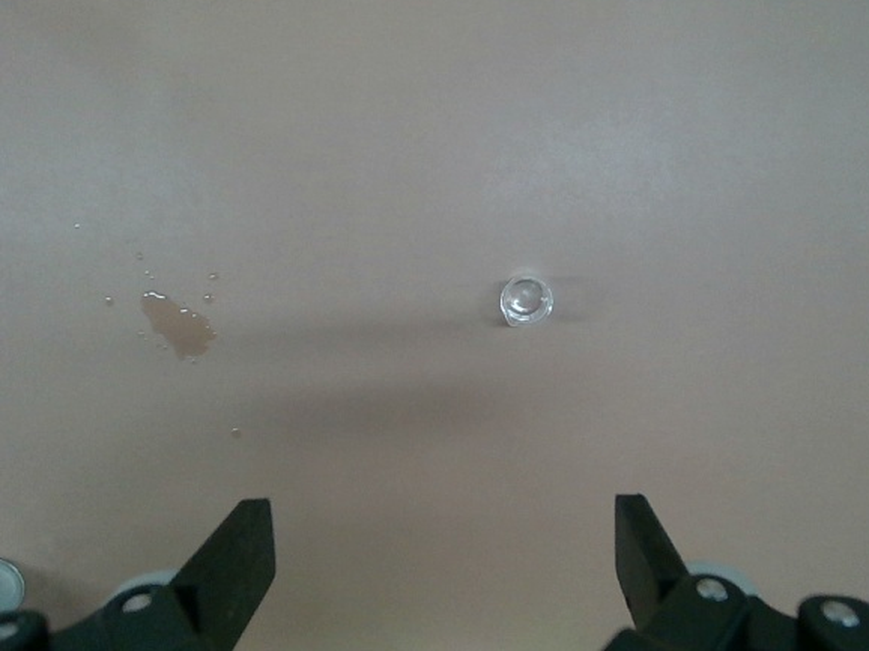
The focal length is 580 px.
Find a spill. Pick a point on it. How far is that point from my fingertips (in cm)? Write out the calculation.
Where the fingertips would meet: pixel (446, 504), depth ≈ 16.4 cm
Spill: pixel (185, 328), depth ≈ 64.4 cm
Ahead = object depth - fingertip depth = 64.4 - 16.4 = 48.0 cm
Right of the fingertips ≈ -32.2 cm
Down from the fingertips ≈ -1.9 cm
Distance = √(ahead² + right² + down²) = √(48.0² + (-32.2)² + (-1.9)²) = 57.8 cm
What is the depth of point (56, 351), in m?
0.653
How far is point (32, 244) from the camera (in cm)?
63.9
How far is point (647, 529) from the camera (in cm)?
12.7
